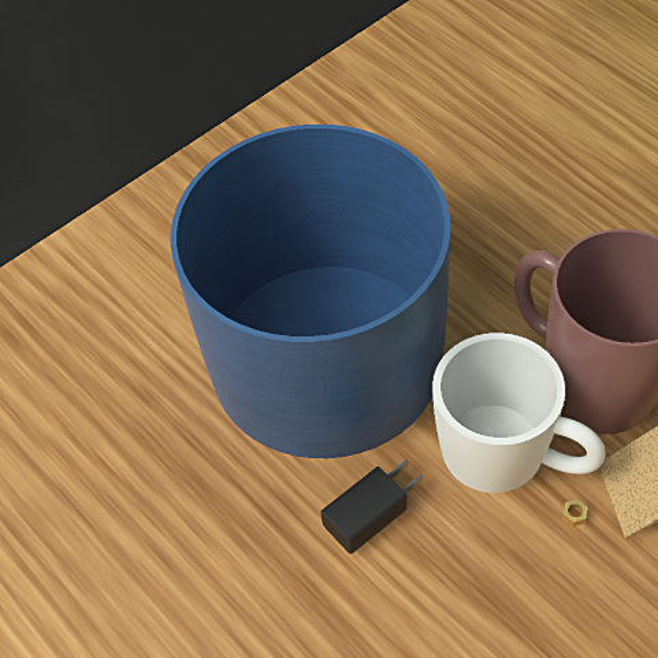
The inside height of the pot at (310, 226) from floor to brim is 12.4 cm.
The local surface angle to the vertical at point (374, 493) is 90°.
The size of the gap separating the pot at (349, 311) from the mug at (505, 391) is 1.0 cm.
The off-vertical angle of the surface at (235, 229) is 1°.
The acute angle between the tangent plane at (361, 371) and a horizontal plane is 90°.
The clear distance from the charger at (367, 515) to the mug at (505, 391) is 1.7 cm.
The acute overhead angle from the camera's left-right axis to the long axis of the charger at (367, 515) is 40°.
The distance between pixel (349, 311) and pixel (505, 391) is 12.0 cm.
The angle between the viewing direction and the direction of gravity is 35°.
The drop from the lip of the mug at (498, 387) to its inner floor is 6.3 cm.
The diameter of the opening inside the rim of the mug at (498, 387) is 6.3 cm.
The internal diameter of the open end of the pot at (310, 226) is 14.3 cm.
